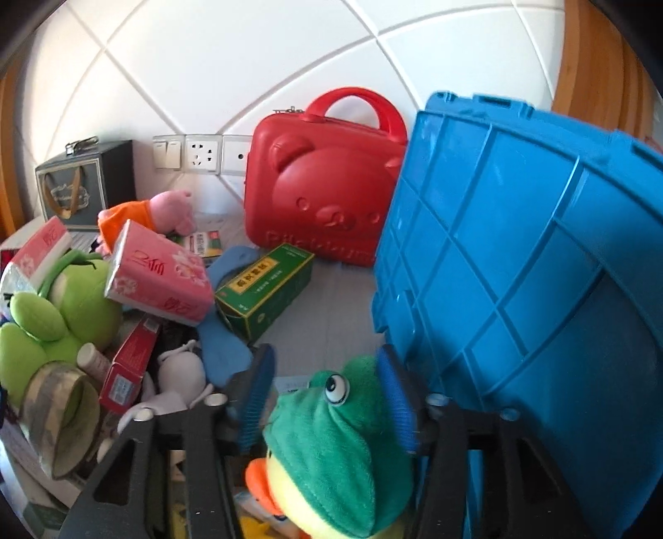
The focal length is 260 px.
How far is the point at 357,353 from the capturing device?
0.314 metres

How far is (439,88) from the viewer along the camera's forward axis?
352 mm

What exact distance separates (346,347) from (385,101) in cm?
35.3

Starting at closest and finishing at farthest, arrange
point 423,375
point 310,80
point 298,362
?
point 423,375
point 298,362
point 310,80

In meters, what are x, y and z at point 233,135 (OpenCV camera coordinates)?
(-0.177, -0.280, 0.407)

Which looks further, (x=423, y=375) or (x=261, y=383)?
(x=423, y=375)

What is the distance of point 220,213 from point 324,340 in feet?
1.231

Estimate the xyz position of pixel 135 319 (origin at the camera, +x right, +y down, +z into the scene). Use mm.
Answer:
(-242, 47, 256)

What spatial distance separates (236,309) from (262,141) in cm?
23.3

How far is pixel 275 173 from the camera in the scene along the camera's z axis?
33.2cm

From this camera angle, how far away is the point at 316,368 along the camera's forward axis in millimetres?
287

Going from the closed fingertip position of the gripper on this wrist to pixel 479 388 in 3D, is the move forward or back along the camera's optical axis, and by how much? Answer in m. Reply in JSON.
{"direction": "back", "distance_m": 0.038}

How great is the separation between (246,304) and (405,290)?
6.79 inches

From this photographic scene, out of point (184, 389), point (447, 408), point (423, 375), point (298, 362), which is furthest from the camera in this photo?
point (298, 362)

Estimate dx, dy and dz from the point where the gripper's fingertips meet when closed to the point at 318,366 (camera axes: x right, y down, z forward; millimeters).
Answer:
(-11, 62, 161)

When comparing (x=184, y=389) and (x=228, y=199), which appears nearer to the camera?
(x=184, y=389)

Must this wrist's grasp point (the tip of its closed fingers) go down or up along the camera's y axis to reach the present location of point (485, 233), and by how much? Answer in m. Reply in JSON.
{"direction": "up", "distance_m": 0.059}

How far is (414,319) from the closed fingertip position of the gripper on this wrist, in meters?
0.067

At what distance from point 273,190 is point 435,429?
1.155ft

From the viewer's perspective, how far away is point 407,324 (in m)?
0.171

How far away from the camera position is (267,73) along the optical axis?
329 mm

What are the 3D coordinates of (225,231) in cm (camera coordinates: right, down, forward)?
(-19.7, -10.0, 46.3)

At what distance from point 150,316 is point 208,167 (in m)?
0.348

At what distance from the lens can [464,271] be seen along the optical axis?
0.386 ft

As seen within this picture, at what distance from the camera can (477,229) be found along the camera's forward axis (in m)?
0.108

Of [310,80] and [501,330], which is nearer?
[501,330]

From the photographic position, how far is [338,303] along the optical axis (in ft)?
1.239
